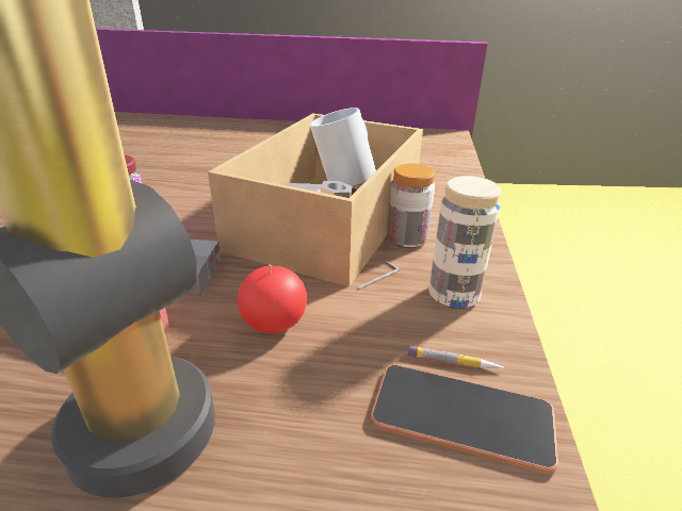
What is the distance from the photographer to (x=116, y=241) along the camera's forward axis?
29.1 cm

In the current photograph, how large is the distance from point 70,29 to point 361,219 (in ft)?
1.296

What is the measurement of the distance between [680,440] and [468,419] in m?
1.395

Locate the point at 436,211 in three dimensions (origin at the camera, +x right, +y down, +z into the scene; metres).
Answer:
(0.159, -0.074, 0.787)

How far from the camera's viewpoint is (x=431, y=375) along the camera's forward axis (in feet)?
1.529

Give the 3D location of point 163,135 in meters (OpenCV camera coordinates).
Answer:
(-0.409, -0.276, 1.091)

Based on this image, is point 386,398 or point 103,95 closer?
point 103,95

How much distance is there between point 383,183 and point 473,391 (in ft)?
0.986

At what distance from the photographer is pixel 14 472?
38.1 cm

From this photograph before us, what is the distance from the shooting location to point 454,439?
405mm

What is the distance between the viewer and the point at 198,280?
571 millimetres

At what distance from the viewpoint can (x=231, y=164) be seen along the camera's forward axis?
63.8 centimetres

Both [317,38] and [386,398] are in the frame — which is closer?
[386,398]

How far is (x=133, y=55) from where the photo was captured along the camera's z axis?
1166 millimetres

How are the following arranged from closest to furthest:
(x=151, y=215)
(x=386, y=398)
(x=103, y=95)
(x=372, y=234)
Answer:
(x=103, y=95), (x=151, y=215), (x=386, y=398), (x=372, y=234)

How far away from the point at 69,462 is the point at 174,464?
0.245 ft

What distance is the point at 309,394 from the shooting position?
45.4 centimetres

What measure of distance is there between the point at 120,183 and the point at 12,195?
5.5 cm

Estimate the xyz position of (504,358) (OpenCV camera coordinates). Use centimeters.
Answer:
(17.3, 10.8, 49.9)

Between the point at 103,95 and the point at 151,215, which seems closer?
the point at 103,95

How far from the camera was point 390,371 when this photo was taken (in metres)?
0.470

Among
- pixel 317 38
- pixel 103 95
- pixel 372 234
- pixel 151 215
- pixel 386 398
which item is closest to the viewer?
pixel 103 95

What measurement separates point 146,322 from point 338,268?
0.295 m
